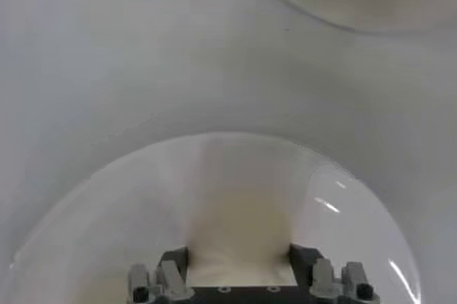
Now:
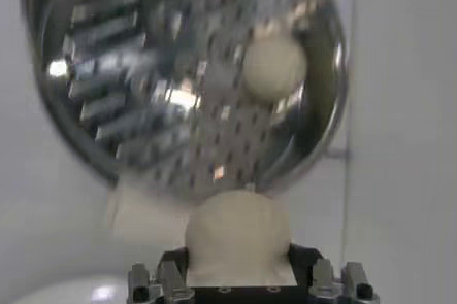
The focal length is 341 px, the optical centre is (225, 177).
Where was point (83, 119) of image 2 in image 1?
out of view
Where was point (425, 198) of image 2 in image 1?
out of view
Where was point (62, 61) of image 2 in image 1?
out of view
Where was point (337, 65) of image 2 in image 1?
out of view
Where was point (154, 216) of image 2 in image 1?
out of view
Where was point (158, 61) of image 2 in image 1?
out of view
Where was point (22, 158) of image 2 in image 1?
out of view
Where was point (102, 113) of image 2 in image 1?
out of view
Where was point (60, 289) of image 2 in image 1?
[194, 146]
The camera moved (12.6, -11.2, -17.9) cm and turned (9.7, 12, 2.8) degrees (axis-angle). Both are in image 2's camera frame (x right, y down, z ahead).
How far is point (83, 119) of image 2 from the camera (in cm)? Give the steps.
In image 1: out of view, so can't triangulate
Depth: about 30.8 cm
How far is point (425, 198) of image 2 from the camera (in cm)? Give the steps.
In image 1: out of view, so can't triangulate
Depth: about 47.6 cm
